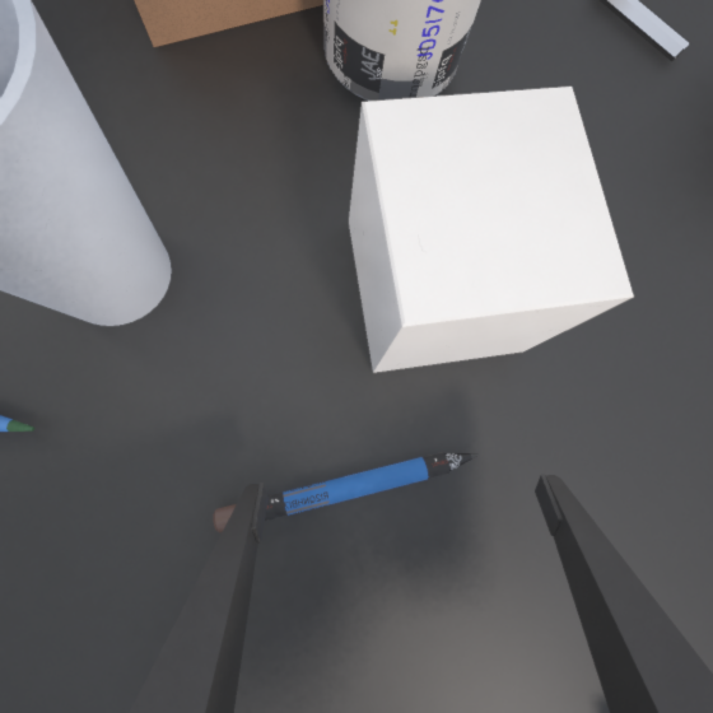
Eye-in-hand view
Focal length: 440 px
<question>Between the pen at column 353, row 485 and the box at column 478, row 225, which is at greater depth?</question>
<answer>pen</answer>
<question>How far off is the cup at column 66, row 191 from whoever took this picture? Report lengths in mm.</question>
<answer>102</answer>
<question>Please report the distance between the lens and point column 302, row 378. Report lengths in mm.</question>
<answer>179</answer>
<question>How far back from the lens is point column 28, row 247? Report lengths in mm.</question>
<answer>105</answer>
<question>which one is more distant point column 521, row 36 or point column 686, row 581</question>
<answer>point column 521, row 36</answer>
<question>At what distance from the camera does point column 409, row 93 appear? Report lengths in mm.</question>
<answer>198</answer>
